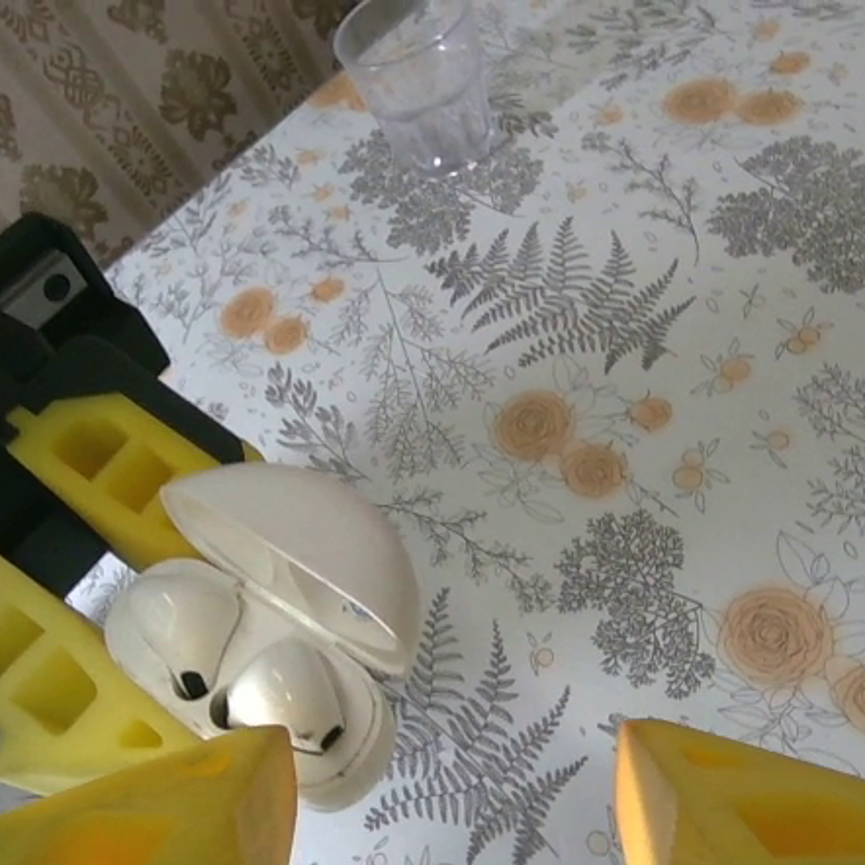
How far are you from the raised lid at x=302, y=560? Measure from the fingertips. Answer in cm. 3.2 cm
